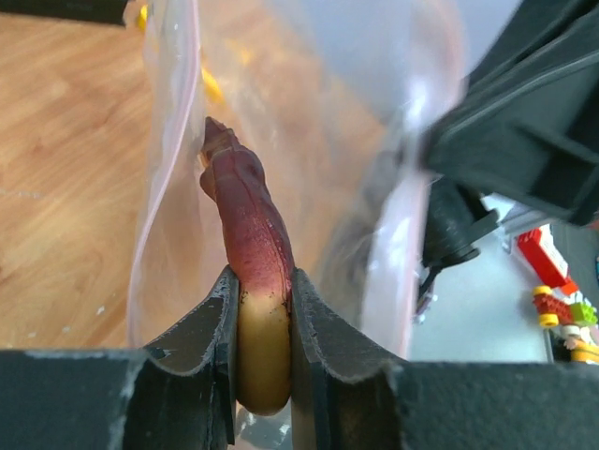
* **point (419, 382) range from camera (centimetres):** 3.4
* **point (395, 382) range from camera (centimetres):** 3.4
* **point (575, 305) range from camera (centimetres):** 70.2
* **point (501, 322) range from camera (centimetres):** 61.4
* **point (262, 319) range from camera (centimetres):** 11.3
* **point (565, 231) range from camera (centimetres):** 327.5
